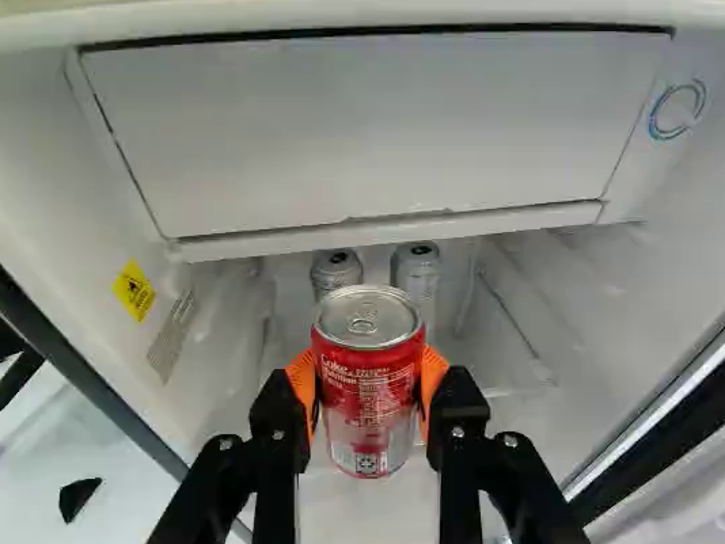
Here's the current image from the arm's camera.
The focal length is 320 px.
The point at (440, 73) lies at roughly 18.7 cm from the camera.
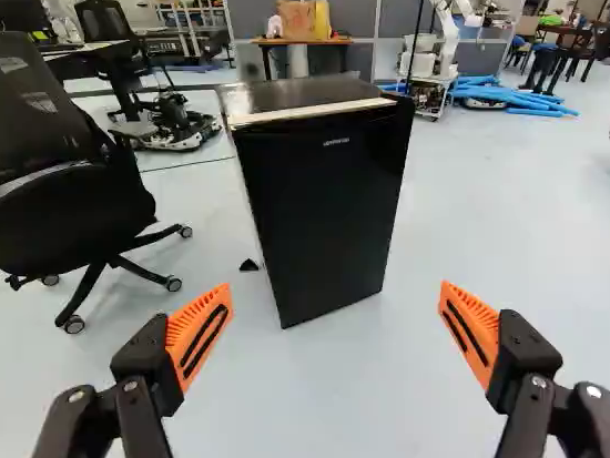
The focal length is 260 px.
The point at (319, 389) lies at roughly 89.8 cm from the camera.
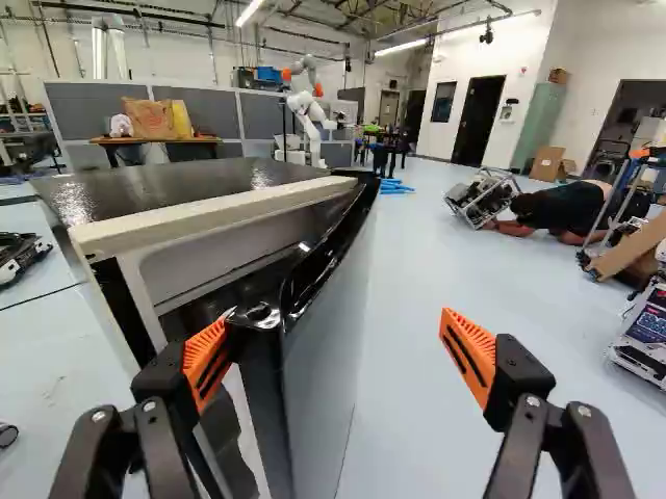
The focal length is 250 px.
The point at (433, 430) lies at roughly 84.0 cm from the camera.
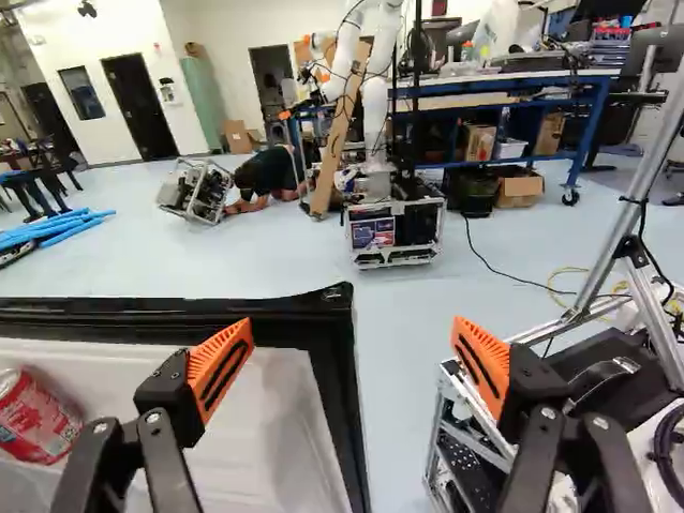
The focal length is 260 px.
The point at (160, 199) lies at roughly 238.3 cm from the camera.
